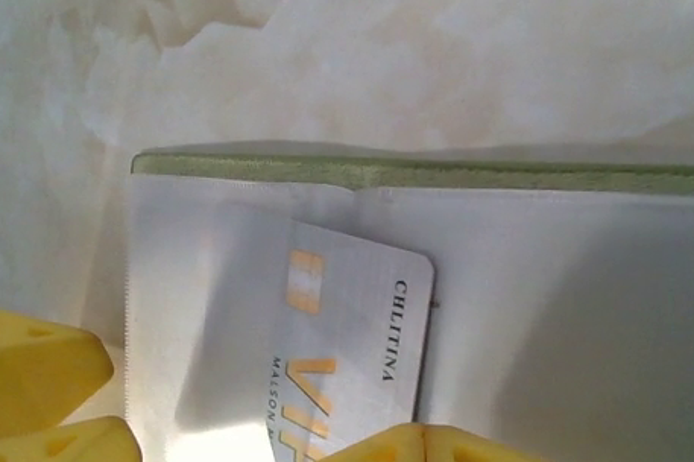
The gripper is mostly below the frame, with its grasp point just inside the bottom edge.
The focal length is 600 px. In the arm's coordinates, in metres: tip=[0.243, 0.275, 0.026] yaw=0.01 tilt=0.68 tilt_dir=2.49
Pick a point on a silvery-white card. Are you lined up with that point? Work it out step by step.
Silvery-white card: at (359, 316)
Where the gripper would land if lowered vertically: (455, 435)
Offset right in the picture ≈ -0.020 m
Offset up in the picture ≈ 0.018 m
Picture right, in the arm's axes = (cos(yaw), sin(yaw)) = (cos(0.01), sin(0.01)) = (1.000, 0.010)
Picture up, in the arm's axes = (-sin(yaw), cos(yaw)) = (-0.010, 1.000)
Move = offset right × picture right + offset up × picture up = -0.020 × (1.000, 0.010) + 0.018 × (-0.010, 1.000) = (-0.020, 0.018) m
New position = tip + move = (0.243, 0.275) + (-0.020, 0.018) = (0.223, 0.293) m
Length of the move = √((-0.020)² + 0.018²) = 0.027 m
Lined up (within 0.02 m)? 0.027 ≥ 0.02, so no
